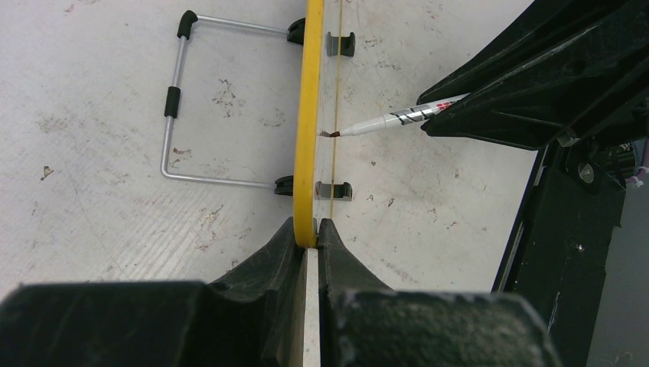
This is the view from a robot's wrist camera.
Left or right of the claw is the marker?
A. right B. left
A

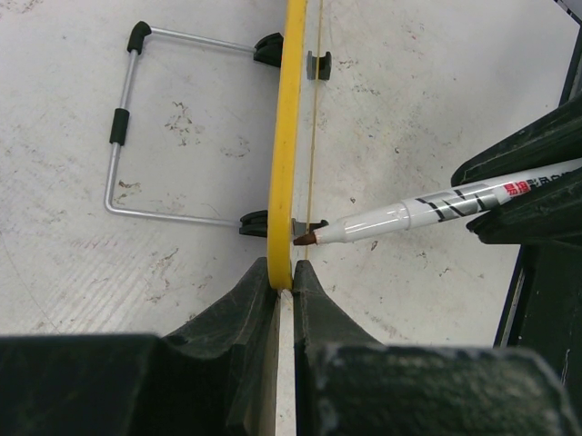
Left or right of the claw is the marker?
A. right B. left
A

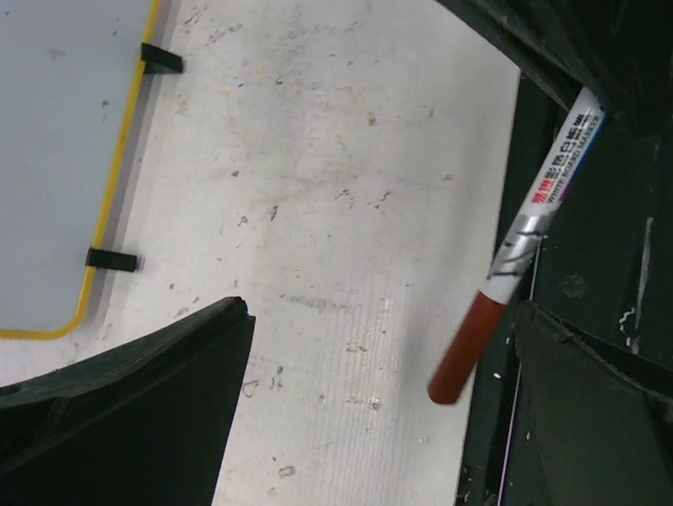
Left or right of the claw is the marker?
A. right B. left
A

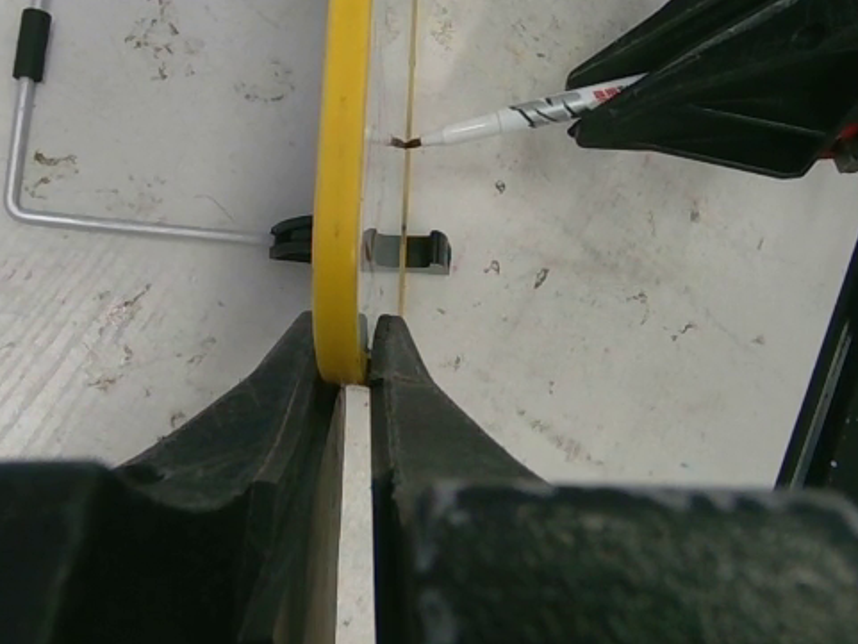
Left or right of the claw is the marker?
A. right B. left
A

